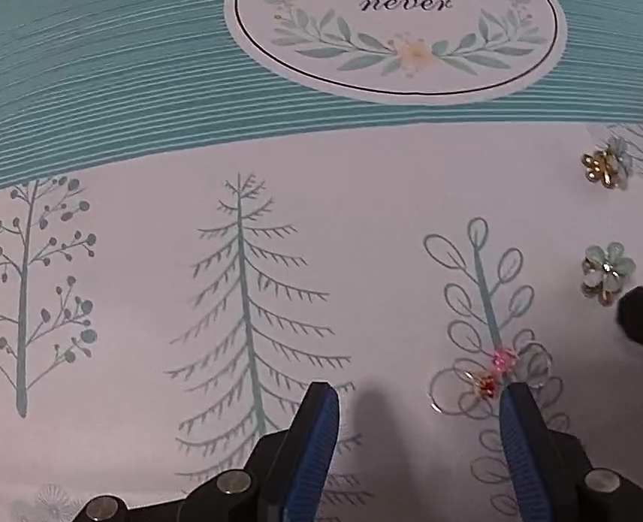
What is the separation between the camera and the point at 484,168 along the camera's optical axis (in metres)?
0.18

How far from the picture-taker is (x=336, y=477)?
0.14 meters

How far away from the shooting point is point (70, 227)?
180 mm

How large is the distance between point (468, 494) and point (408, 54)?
19.8 centimetres

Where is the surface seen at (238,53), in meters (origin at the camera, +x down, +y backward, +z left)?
(-0.104, -0.218, 0.046)

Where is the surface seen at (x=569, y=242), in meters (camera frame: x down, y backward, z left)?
(-0.008, -0.166, -0.099)

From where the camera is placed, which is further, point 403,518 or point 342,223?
point 342,223

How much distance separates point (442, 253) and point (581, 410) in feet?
0.26

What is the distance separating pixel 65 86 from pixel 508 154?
0.24m

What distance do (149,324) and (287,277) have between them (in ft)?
0.18

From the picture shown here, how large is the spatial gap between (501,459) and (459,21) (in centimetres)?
22.1

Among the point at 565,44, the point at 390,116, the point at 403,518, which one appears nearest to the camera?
the point at 403,518

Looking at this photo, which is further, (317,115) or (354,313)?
(317,115)

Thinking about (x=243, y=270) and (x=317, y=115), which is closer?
(x=243, y=270)

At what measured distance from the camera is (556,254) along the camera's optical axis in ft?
0.54

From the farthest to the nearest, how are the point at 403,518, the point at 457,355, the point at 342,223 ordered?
the point at 342,223
the point at 457,355
the point at 403,518

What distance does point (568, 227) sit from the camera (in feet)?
0.56

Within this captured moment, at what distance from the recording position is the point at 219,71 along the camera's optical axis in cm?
21.2

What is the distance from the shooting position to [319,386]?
0.12 m

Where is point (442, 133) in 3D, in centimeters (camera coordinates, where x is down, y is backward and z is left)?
(-5.6, -19.1, -5.1)

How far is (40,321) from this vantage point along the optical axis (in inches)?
6.47

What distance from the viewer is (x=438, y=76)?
206 mm

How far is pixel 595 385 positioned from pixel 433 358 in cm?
6.2
